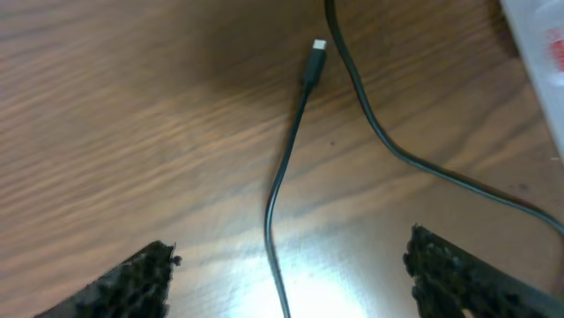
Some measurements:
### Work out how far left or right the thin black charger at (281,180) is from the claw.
0.1 centimeters to the right to line up with the thin black charger at (281,180).

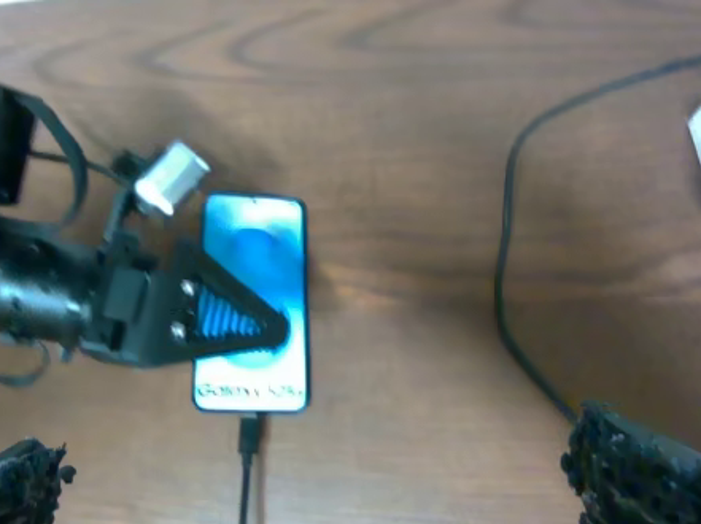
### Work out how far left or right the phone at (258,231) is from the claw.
2.8 centimeters to the left to line up with the phone at (258,231).

